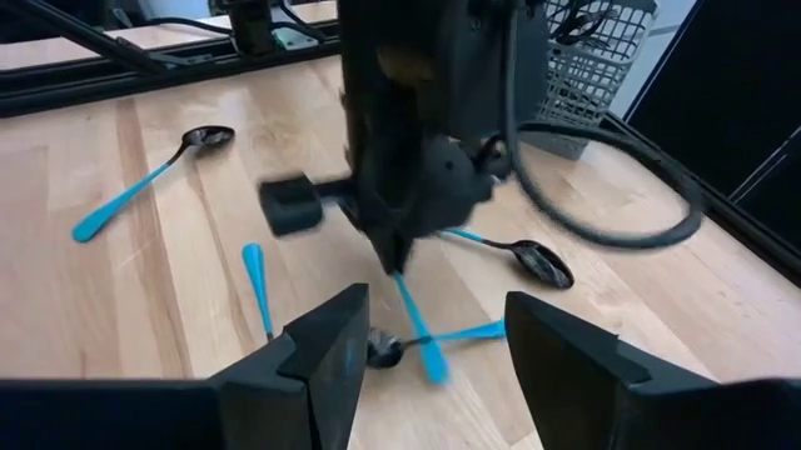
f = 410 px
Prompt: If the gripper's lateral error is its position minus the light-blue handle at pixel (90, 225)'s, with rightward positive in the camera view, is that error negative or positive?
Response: positive

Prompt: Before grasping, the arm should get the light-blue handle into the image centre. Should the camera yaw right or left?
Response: left

